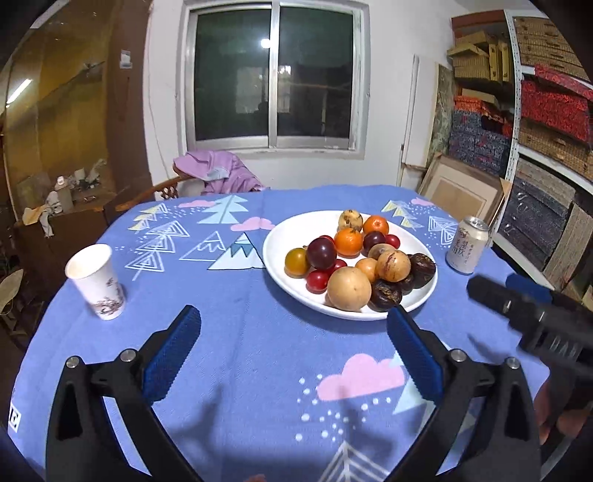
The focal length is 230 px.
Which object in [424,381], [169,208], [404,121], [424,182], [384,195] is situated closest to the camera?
[424,381]

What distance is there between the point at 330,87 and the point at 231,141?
744 millimetres

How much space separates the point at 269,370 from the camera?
7.77 inches

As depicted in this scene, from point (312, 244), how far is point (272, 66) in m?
1.362

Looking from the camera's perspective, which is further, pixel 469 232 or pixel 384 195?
pixel 384 195

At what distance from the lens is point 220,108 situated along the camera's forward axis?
122.4cm

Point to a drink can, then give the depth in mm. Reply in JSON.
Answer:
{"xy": [466, 246], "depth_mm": 300}

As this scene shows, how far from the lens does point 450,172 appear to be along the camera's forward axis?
1.149 m

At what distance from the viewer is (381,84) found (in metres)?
1.100

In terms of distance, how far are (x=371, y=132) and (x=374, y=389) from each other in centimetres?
146.2

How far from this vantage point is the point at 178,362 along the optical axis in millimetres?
77

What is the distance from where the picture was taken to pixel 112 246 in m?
0.360

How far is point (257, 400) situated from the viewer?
169 mm

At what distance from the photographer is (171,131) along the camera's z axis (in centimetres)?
111.0

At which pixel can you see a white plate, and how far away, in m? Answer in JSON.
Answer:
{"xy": [276, 259], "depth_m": 0.318}

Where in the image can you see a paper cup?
[97,281]

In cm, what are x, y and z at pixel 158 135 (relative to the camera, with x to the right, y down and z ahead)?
(-81.7, -66.5, 109.7)

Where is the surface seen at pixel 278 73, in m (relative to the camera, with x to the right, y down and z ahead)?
(-0.088, -1.057, 1.126)

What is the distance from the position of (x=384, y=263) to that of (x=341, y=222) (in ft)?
0.499

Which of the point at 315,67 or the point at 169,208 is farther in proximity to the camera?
the point at 315,67
